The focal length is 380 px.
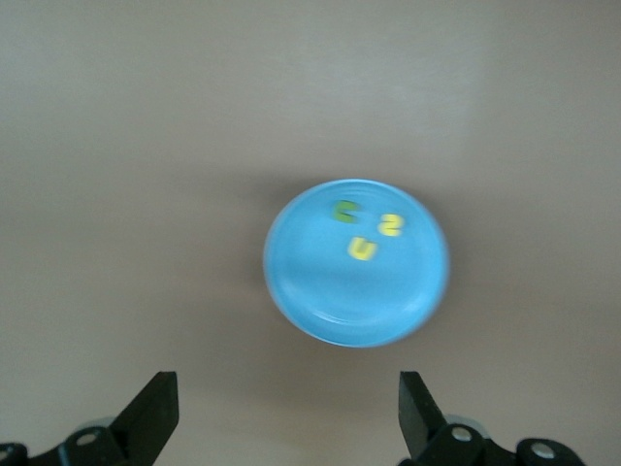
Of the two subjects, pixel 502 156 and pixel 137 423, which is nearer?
pixel 137 423

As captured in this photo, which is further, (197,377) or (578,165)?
(197,377)

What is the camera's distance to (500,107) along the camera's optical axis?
0.381m

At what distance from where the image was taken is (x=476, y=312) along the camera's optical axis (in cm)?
44.3

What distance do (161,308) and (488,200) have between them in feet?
1.368

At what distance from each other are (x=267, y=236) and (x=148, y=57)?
9.19 inches

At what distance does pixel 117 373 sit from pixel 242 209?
0.304 m

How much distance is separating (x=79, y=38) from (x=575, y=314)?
0.637 m

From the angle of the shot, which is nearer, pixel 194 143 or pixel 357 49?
pixel 357 49

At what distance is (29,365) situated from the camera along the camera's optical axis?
0.533m

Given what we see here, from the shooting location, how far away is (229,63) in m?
0.397

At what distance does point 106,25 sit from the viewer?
0.400m

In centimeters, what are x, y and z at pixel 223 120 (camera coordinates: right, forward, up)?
(-9.9, 41.4, 12.8)

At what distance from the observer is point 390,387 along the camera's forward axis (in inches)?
18.98

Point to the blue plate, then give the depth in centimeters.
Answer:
(349, 306), 44.9 centimeters

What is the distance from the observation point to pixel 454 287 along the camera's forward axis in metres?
0.437

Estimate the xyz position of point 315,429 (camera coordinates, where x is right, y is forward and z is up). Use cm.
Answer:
(0.3, 51.1, -26.3)

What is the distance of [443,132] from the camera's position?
393mm
